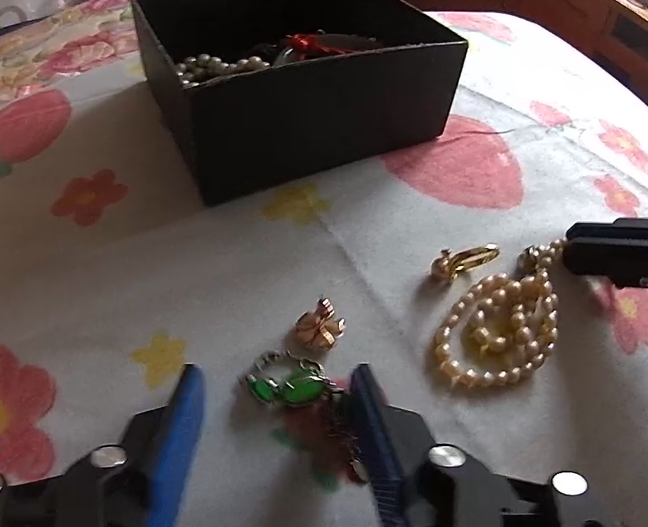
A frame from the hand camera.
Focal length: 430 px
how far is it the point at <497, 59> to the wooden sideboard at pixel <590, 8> 1076 millimeters or so.
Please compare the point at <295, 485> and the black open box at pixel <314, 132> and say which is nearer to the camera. The point at <295, 485> is closest.
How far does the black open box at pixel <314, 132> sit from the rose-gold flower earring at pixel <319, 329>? Approximately 78 millimeters.
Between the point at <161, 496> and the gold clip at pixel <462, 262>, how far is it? Looks like 125 millimeters.
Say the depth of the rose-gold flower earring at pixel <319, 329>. 133 millimeters or so.
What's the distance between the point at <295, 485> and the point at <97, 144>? Somewhere around 181 millimeters.
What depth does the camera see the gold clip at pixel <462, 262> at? I'd say 152 millimeters.
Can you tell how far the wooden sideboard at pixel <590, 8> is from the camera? It's about 895 millimeters away.
